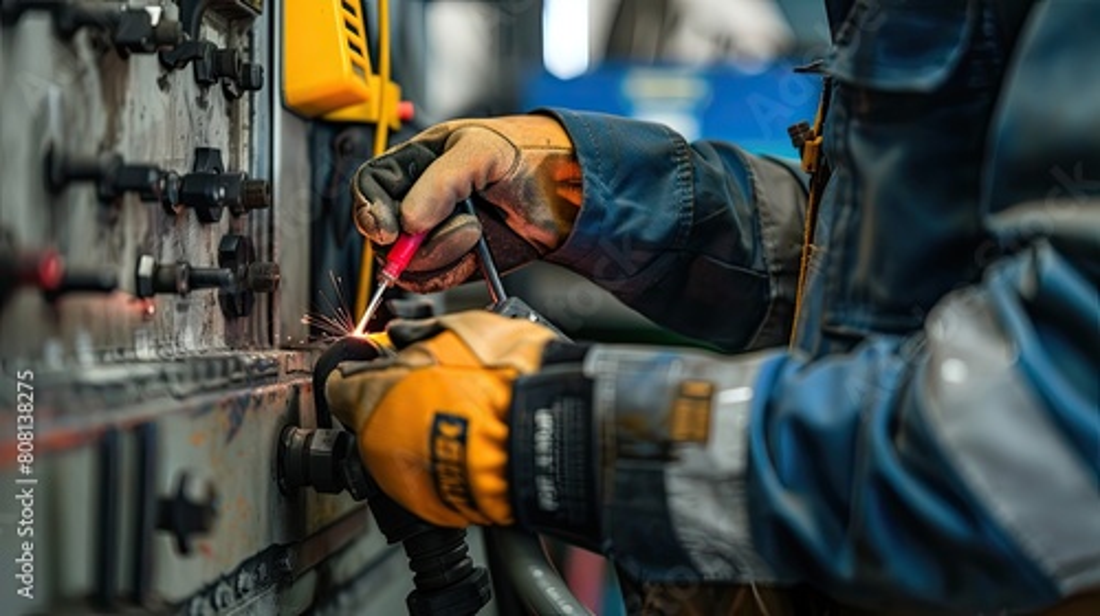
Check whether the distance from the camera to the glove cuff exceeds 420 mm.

yep

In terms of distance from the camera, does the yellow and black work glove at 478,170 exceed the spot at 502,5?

nope

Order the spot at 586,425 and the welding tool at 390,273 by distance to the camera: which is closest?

spot at 586,425

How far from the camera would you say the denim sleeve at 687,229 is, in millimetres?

1381

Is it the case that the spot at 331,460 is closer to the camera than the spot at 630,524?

nope

